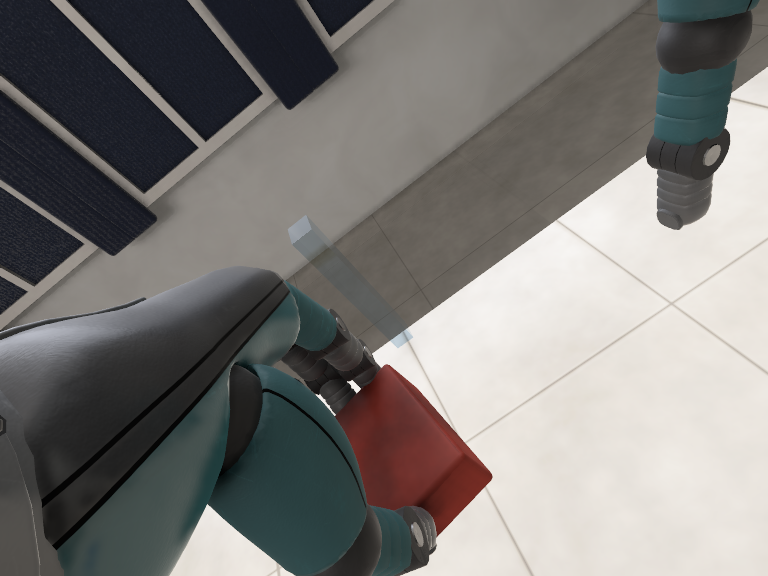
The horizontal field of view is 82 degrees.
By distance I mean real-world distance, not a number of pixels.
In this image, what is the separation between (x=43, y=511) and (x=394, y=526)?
0.092 metres

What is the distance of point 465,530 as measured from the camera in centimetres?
48.9

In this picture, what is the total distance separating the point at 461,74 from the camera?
2308 millimetres

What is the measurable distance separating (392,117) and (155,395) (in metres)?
2.440

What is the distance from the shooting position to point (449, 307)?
27.52 inches

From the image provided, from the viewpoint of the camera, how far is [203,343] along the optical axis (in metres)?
0.081

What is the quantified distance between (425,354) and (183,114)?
1779 millimetres

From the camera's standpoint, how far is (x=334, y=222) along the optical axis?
2569mm

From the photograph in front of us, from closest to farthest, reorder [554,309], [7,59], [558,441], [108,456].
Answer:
[108,456]
[558,441]
[554,309]
[7,59]

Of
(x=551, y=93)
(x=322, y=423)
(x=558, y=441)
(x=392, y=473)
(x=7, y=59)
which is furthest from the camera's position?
(x=551, y=93)

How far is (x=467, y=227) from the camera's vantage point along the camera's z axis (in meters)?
2.079

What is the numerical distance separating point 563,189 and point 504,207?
0.260 m

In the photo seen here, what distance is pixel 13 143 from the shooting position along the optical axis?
1.738m

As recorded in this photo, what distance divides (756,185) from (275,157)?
81.24 inches

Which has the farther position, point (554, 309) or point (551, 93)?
point (551, 93)

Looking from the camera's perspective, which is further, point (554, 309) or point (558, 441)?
point (554, 309)

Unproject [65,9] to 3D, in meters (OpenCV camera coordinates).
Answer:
(-1.155, -1.010, 1.594)

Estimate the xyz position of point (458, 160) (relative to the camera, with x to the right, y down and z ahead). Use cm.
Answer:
(41.6, -71.3, 245.7)

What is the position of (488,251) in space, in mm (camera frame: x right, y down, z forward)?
(454, -159, 1911)

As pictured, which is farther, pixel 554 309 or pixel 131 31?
pixel 131 31

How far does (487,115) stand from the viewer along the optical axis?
248.4cm

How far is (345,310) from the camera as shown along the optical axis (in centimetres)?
220.0

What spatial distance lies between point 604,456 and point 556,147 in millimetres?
1915
